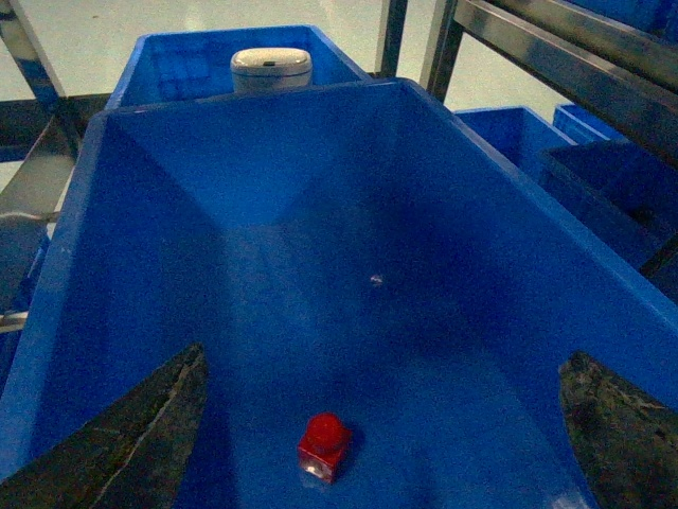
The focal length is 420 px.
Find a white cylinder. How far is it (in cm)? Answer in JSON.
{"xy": [272, 69], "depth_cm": 67.7}
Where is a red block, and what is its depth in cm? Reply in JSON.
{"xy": [323, 449], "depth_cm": 29.8}
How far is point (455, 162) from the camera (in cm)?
41.8
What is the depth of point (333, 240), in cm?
54.5
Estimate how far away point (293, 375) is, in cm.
40.0
